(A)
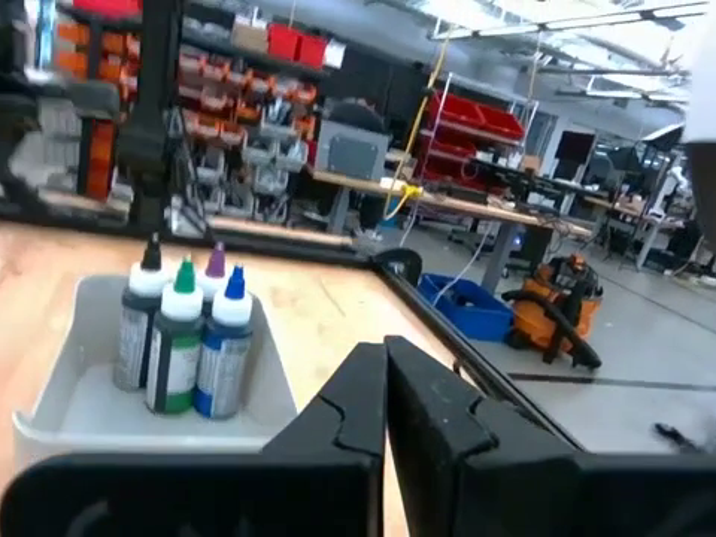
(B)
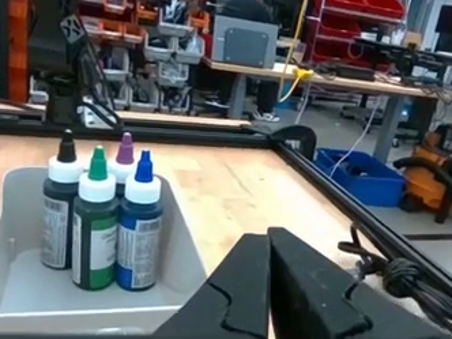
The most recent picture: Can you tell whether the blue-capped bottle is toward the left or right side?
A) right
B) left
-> B)
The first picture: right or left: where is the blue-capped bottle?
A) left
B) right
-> A)
